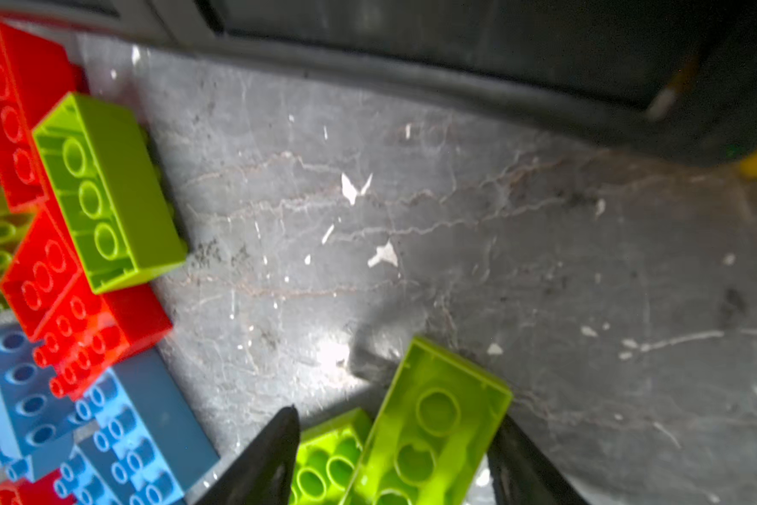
In which lateral direction, left or right, does the blue brick at pixel (x=155, y=436) sit relative to the gripper? -> Left.
Which way is the green brick at pixel (x=332, y=443), left or right of the gripper jaws? -> Left.
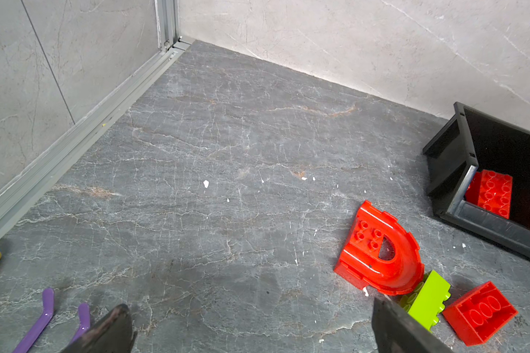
In which lateral direction, left or right, does the green brick sit relative to the gripper? -> Right.
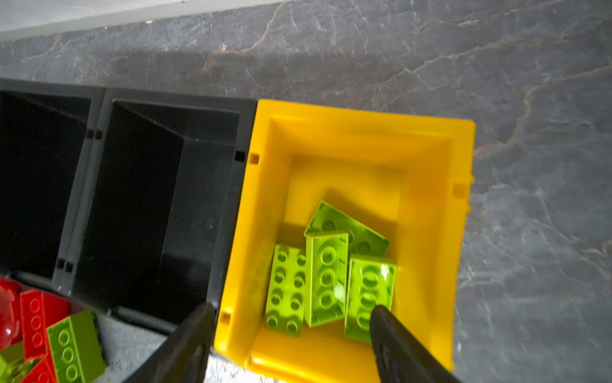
In which lateral direction, left or right, does the lime green lego at pixel (x=79, y=363) sit relative to the gripper? -> Left.
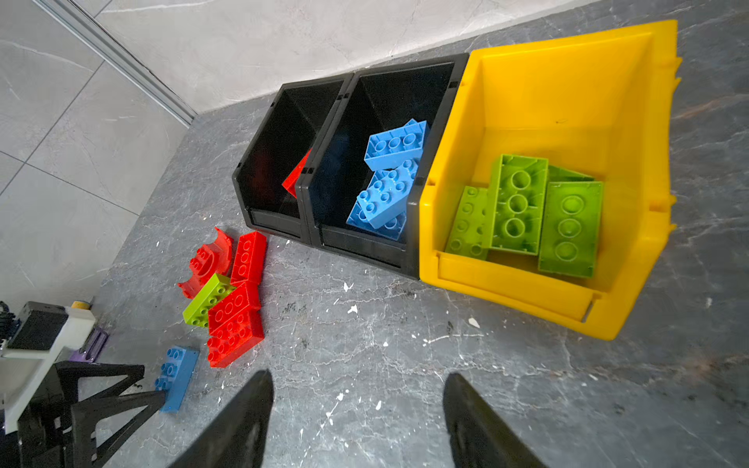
In which lateral direction, left or right, does the green brick at pixel (x=516, y=192) sit relative to the gripper? -> Right.
